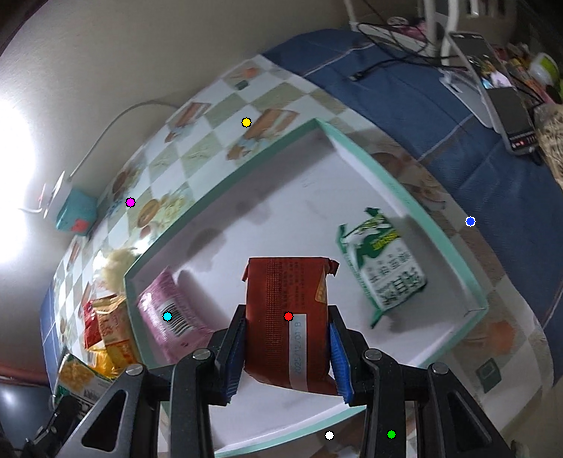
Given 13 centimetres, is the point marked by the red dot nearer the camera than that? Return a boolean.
true
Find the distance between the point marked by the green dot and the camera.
3.6 centimetres
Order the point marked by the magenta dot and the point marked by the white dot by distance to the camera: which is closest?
the point marked by the white dot
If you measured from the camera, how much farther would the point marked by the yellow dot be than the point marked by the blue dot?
13.7 centimetres
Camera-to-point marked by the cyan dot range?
18.2 centimetres
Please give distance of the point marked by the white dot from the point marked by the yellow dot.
36.9 centimetres
